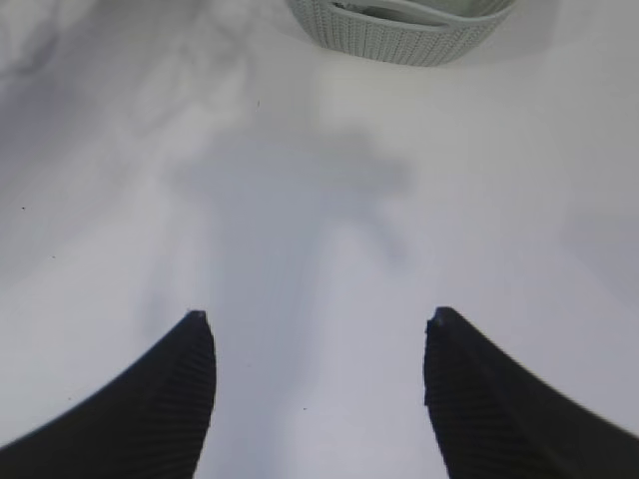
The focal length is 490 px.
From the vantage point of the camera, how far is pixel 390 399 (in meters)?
0.331

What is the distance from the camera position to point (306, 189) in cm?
35.2

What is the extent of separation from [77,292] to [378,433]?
8.97 inches

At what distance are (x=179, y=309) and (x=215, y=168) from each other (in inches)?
4.07

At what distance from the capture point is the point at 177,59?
36.7cm

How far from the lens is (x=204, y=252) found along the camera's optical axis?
34.6 centimetres

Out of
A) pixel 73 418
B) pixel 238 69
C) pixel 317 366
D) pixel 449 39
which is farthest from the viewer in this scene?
pixel 238 69

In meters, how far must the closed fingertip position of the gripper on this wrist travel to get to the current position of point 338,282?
0.222

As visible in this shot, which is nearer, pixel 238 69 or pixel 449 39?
pixel 449 39

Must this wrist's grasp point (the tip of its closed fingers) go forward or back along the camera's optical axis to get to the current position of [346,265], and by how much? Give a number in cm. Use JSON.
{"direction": "forward", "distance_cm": 22.2}

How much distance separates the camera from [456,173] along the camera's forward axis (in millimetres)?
352

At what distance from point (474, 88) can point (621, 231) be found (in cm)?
14.3

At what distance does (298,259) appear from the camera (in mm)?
345

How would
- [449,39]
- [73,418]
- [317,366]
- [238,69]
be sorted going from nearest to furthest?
[73,418] < [449,39] < [317,366] < [238,69]

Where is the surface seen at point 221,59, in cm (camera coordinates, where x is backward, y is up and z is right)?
(-36.7, 12.1, -7.5)

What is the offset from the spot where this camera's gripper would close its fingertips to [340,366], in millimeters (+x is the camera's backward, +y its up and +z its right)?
(-213, -74, 14)

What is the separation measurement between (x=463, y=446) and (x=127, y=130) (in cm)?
33.3

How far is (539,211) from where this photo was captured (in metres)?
0.347

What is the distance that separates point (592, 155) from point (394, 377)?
210 millimetres

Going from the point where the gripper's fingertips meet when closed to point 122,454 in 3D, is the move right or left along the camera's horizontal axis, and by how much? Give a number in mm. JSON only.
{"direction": "left", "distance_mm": 26}

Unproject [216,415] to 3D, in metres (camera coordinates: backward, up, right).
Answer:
(-0.331, -0.131, -0.071)

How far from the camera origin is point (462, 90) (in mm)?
361

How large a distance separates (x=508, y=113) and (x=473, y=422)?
31.2cm

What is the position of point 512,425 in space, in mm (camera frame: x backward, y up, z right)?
(-72, -30, 28)

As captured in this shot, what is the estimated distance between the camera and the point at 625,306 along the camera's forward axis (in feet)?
1.103

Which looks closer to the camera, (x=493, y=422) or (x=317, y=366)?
(x=493, y=422)
